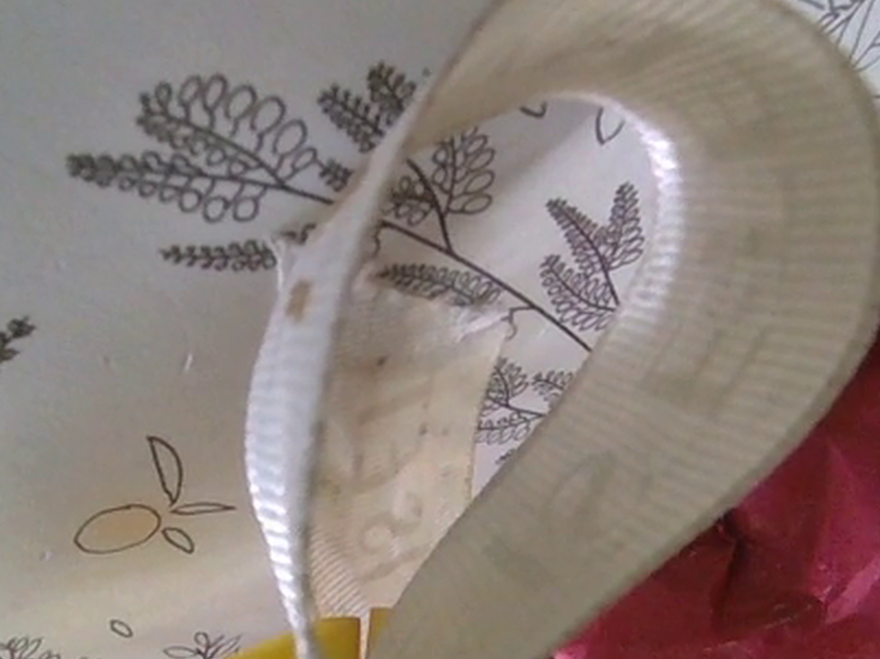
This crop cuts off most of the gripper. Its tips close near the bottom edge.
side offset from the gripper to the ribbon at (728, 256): 28 millimeters right
